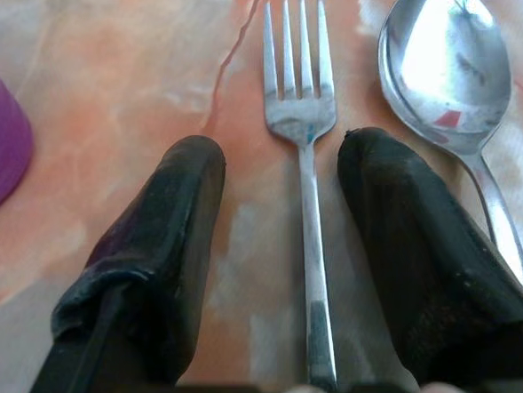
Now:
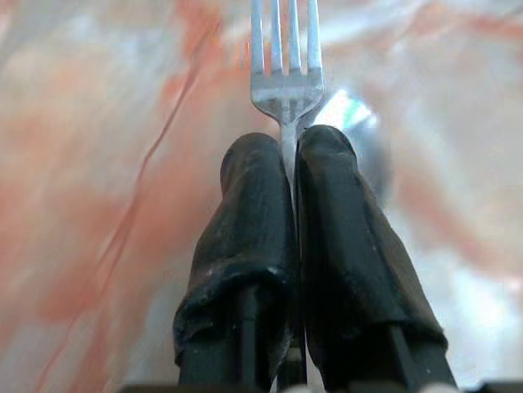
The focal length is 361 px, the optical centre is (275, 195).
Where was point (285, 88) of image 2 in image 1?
moved
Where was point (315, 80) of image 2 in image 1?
moved
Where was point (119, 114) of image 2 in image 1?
[187, 28]
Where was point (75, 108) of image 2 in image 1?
[141, 25]
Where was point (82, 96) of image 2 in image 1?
[147, 12]
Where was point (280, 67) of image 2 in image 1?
moved
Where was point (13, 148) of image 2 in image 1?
[84, 68]
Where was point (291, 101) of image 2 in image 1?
moved
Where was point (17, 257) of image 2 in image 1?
[98, 176]
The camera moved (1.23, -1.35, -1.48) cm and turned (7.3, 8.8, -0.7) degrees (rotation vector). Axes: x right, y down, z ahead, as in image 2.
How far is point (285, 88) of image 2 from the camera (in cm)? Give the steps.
In image 1: it moved, so can't triangulate
Estimated depth ≈ 11.7 cm
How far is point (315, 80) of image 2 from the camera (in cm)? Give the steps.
In image 1: it moved, so can't triangulate
Estimated depth ≈ 11.6 cm
